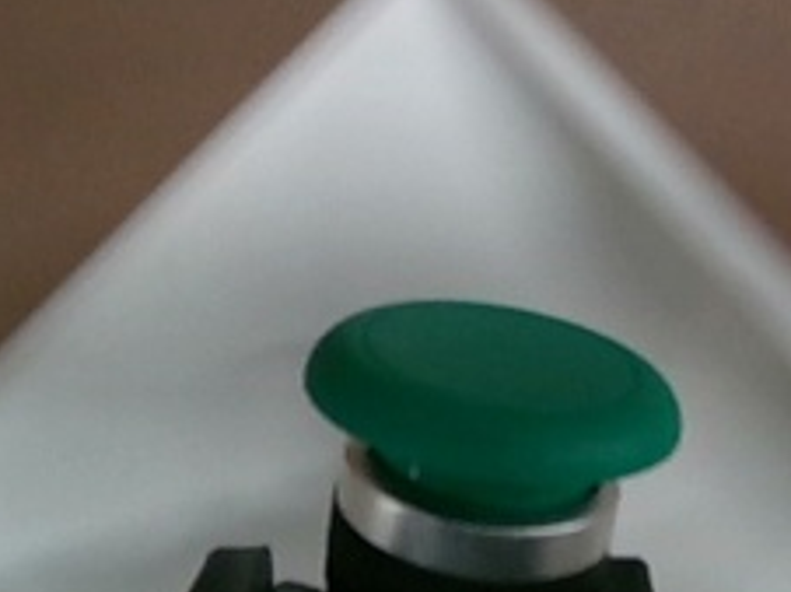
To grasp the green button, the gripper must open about 4 cm.
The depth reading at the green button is 13 cm.
